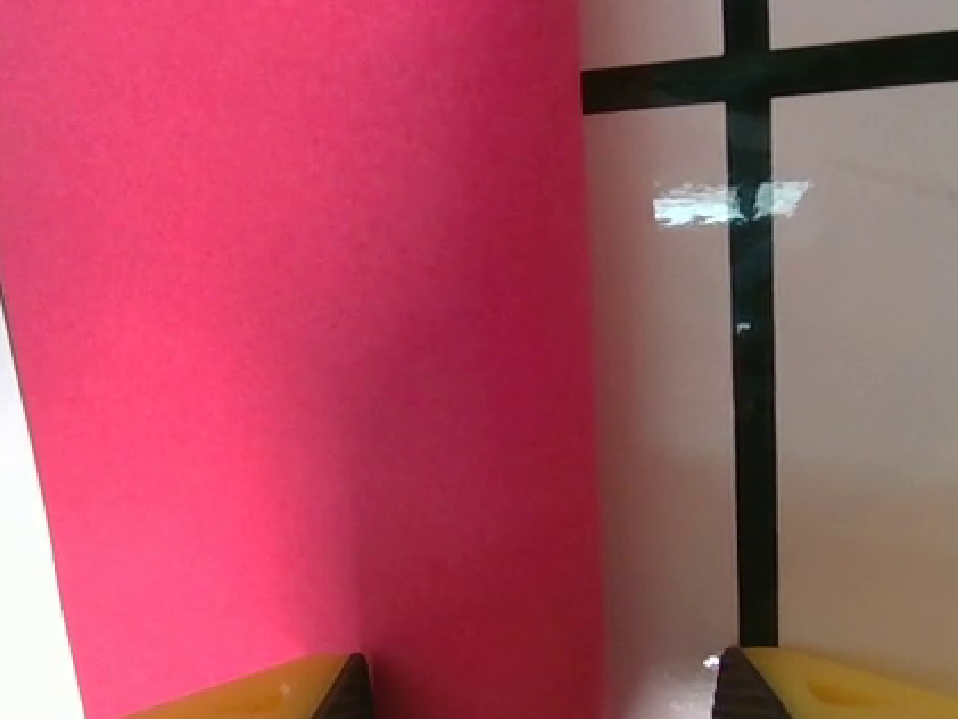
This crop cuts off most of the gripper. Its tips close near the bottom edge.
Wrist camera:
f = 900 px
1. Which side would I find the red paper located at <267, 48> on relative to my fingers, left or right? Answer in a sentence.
The lateral correction needed for the red paper located at <267, 48> is to the left.
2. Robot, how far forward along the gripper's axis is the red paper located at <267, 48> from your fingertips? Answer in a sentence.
For the fingertips to be even with the red paper located at <267, 48>, the arm must advance 3.3 cm.
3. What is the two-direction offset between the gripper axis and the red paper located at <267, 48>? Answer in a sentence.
In the gripper's own frame, pointing the fingers straight at the red paper located at <267, 48> calls for a shift of 3.0 cm left and 6.0 cm up.
